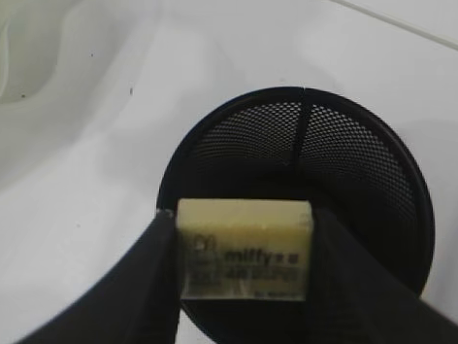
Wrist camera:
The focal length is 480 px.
To grasp the pale eraser, the gripper must open about 2.9 centimetres.
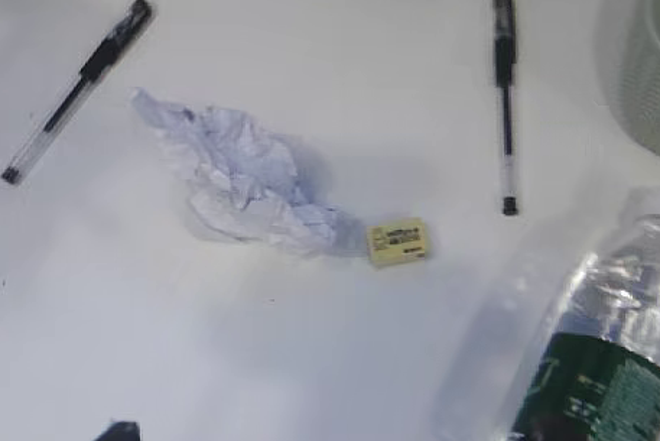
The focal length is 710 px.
To grasp the small yellow eraser, the gripper must open about 2.4 centimetres.
